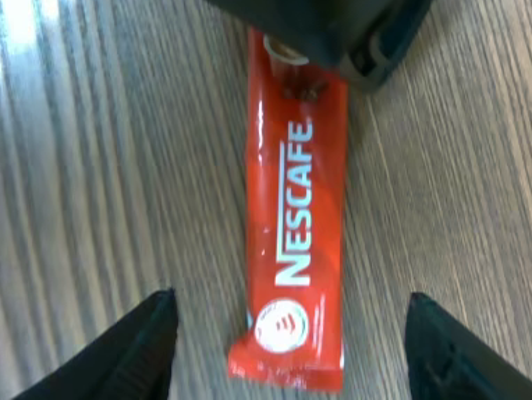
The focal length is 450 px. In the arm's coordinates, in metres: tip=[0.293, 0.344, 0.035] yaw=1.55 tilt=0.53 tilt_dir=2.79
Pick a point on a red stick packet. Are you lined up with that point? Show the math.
Red stick packet: at (287, 353)
Where the gripper would land: (267, 277)
Error right in the picture ~ 0.005 m
Error up in the picture ~ -0.021 m
Picture right, in the arm's axes = (cos(yaw), sin(yaw)) = (cos(1.55), sin(1.55)) = (0.021, 1.000)
Picture up, in the arm's axes = (-sin(yaw), cos(yaw)) = (-1.000, 0.021)
Move = error right * picture right + error up * picture up = 0.005 * (0.021, 1.000) + (-0.021) * (-1.000, 0.021) = (0.021, 0.005) m
New position = tip + move = (0.293, 0.344) + (0.021, 0.005) = (0.314, 0.349) m
Distance to move = sqrt(0.021**2 + 0.005**2) = 0.022 m
Lined up (within 0.02 m)? 0.022 >= 0.02, so no
